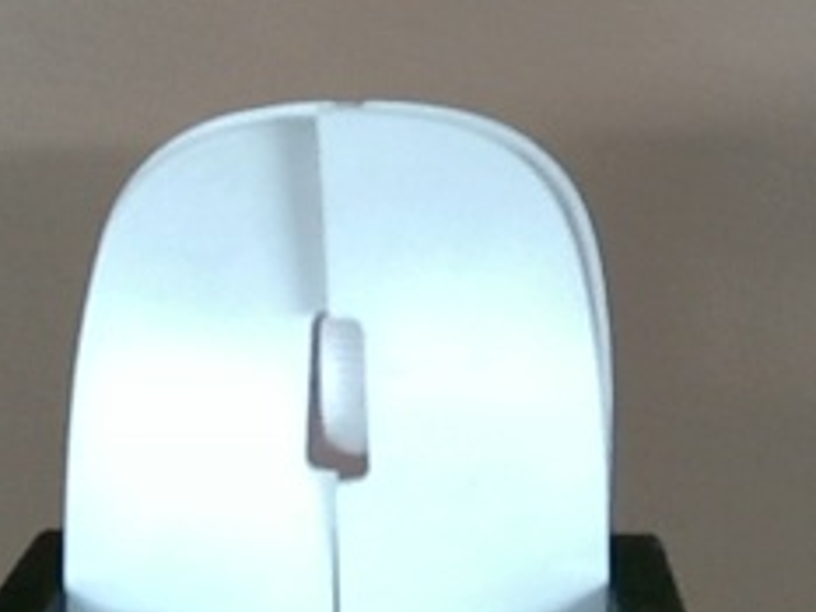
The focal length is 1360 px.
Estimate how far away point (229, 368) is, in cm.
14.6
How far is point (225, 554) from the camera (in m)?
0.145
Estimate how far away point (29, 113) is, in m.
0.233
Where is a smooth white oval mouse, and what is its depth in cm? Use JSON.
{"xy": [337, 498], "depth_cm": 14.5}
